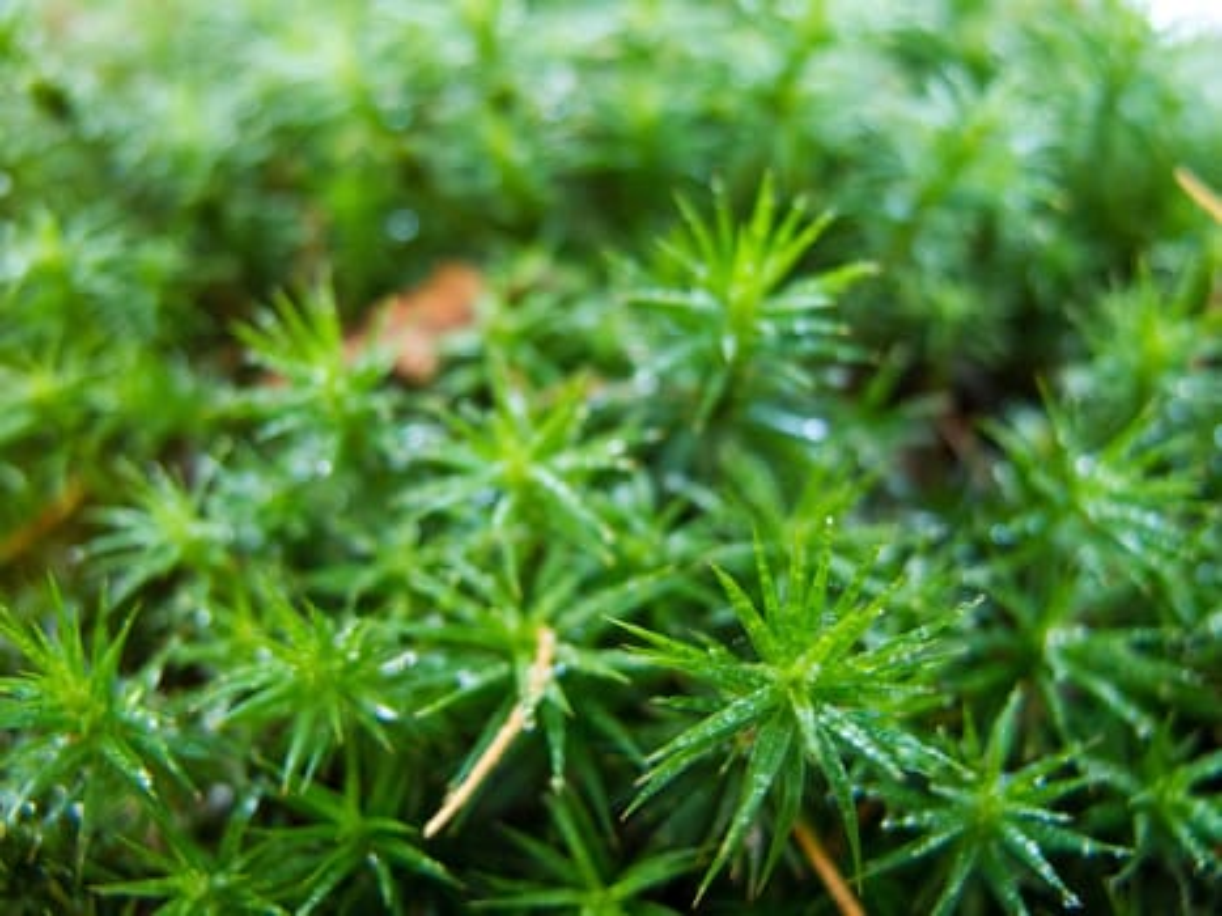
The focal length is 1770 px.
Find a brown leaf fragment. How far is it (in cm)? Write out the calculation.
Pixel: (419, 320)
Edge pixels: (349, 357), (480, 276)
Span in the image = sqrt((480 - 349)^2 + (357 - 276)^2) = 154 px
Actual span: about 1.2 cm
Depth = focal length * actual span / span in the image = 1770 * 1.2 / 154 = 13.8 cm
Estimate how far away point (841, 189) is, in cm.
13.6
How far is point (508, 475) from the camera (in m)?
0.113
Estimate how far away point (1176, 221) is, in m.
0.137
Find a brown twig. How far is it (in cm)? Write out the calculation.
Pixel: (501, 736)
Edge pixels: (433, 836), (553, 632)
Span in the image = sqrt((553 - 433)^2 + (836 - 632)^2) = 237 px
Actual span: about 1.4 cm
Depth = focal length * actual span / span in the image = 1770 * 1.4 / 237 = 10.5 cm
